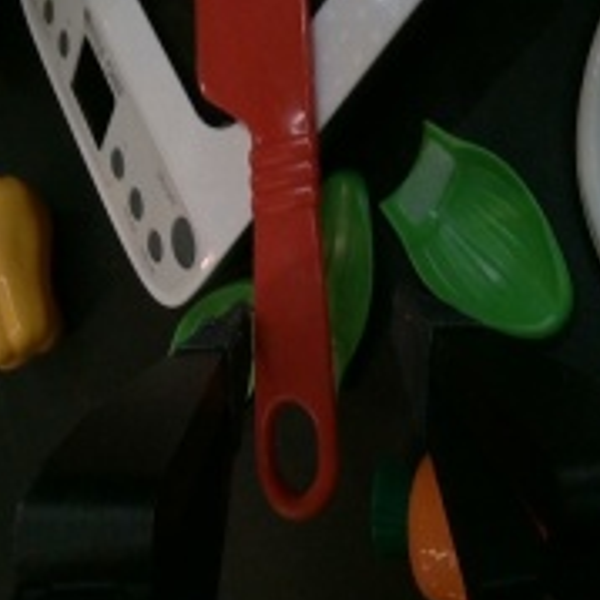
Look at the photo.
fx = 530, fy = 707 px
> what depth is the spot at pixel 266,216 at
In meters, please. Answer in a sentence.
From where the picture was taken, the spot at pixel 266,216 is about 0.140 m away.
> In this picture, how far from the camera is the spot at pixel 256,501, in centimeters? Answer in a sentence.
Relative to the camera, the spot at pixel 256,501 sits at a depth of 19.0 cm.
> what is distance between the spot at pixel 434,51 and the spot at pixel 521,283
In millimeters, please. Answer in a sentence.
The distance of the spot at pixel 434,51 from the spot at pixel 521,283 is about 55 mm.
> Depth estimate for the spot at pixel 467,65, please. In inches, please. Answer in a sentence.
The spot at pixel 467,65 is at a depth of 5.7 in.
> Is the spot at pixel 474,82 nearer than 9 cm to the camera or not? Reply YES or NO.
NO.
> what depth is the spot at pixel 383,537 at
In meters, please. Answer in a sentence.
The spot at pixel 383,537 has a depth from the camera of 0.144 m.
